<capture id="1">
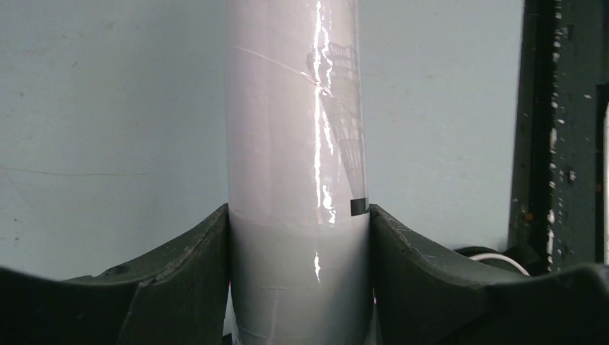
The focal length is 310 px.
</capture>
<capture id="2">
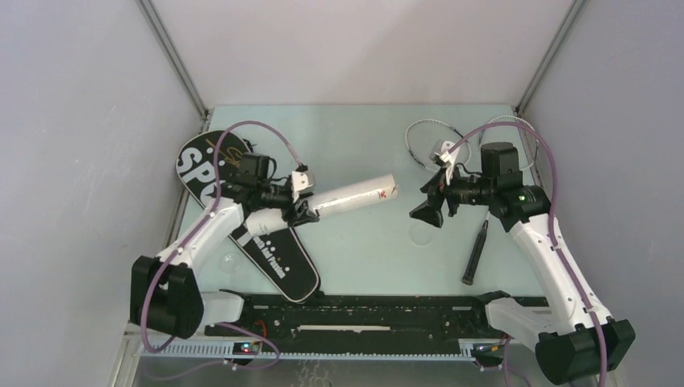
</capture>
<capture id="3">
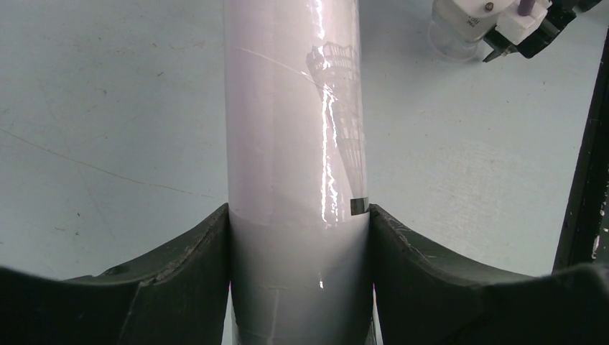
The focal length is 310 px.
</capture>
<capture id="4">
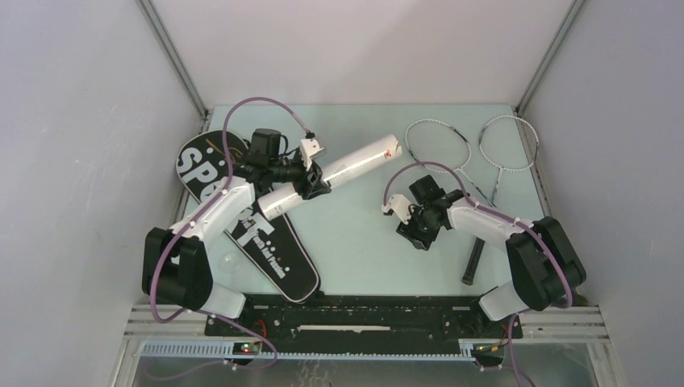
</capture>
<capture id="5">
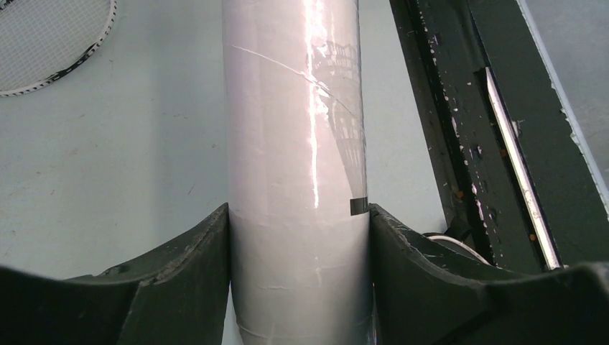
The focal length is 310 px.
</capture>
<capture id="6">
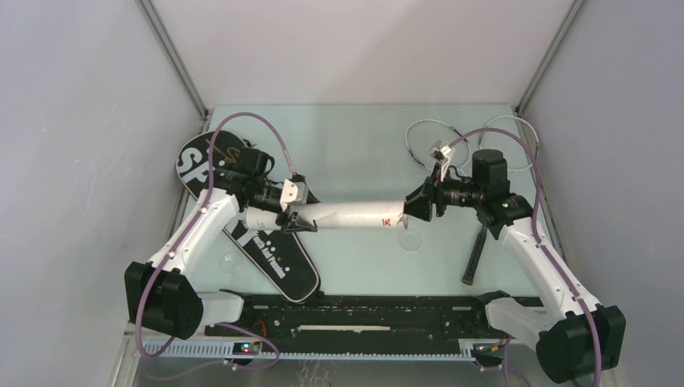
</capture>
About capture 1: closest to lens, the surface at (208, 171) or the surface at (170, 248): The surface at (170, 248).
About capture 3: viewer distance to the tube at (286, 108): 110mm.
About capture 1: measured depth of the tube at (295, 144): 109mm.
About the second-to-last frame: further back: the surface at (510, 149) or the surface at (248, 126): The surface at (510, 149).
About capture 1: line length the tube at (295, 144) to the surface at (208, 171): 212mm.
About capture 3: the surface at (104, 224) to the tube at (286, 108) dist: 284mm.
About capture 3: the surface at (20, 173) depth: 313mm.
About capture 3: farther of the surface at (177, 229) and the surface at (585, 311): The surface at (177, 229).
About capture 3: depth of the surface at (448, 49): 354mm.
